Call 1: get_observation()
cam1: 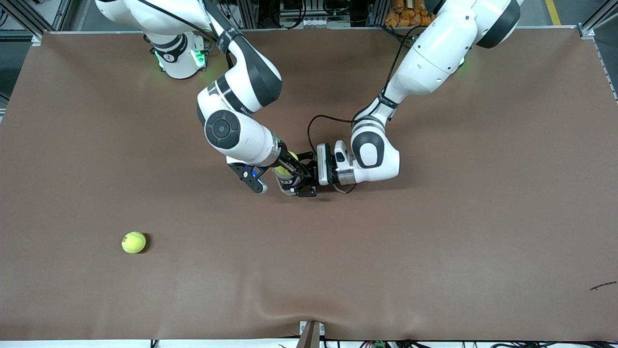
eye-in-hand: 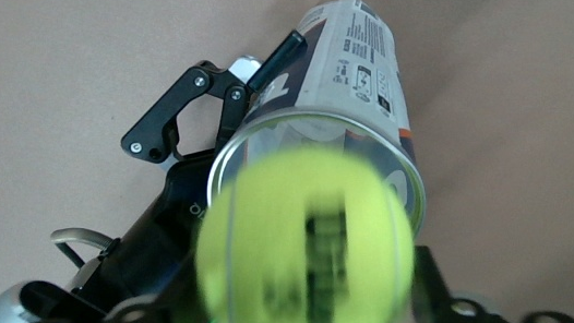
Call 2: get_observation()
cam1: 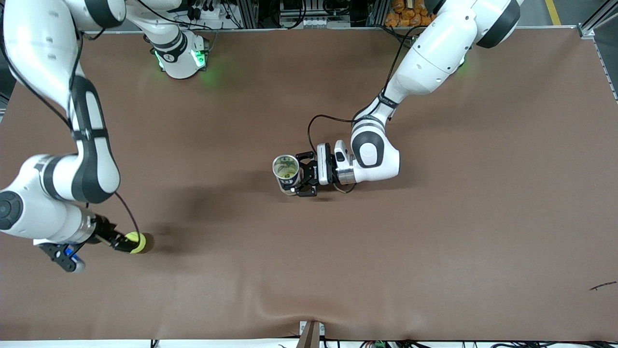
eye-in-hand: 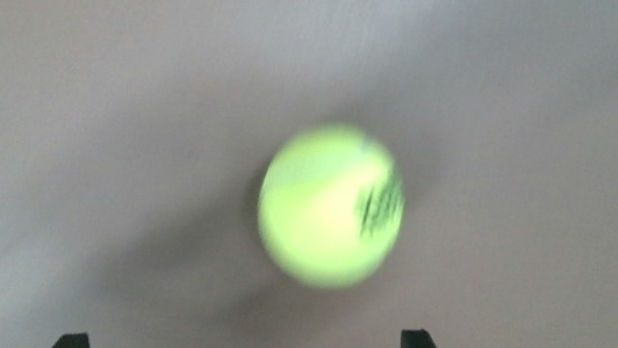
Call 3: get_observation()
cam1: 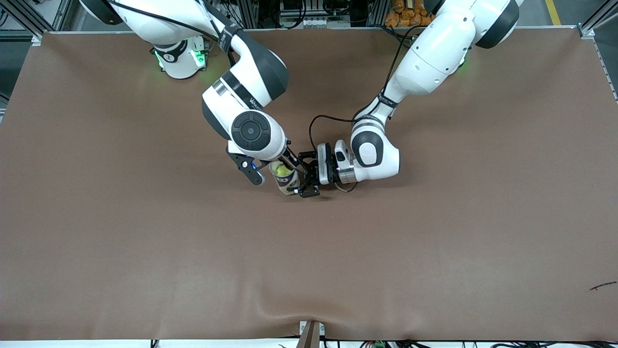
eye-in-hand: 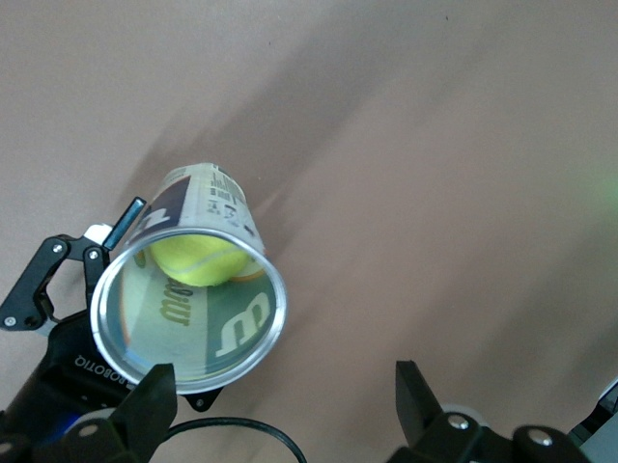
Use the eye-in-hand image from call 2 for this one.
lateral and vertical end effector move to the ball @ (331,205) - 34 millimeters to the right, 27 millimeters up
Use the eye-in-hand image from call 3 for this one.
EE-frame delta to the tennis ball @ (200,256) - 50 millimeters to the left, 42 millimeters up, 49 millimeters forward
